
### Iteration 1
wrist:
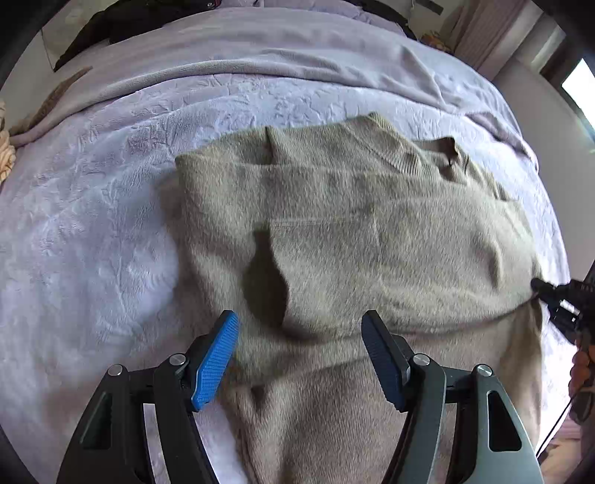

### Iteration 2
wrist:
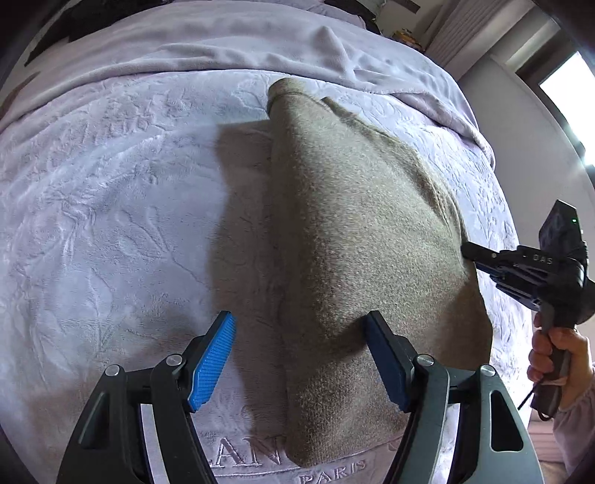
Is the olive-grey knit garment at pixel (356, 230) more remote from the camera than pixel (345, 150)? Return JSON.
{"answer": false}
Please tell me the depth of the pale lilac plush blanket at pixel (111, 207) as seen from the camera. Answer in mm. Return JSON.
{"answer_mm": 125}
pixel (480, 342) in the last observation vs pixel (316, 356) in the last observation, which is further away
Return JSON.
{"answer": "pixel (480, 342) in the last observation"}
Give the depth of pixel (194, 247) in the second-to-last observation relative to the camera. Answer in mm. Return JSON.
{"answer_mm": 138}
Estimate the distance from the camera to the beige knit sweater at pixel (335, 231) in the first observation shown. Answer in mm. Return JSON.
{"answer_mm": 156}
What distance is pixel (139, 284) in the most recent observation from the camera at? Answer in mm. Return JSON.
{"answer_mm": 121}
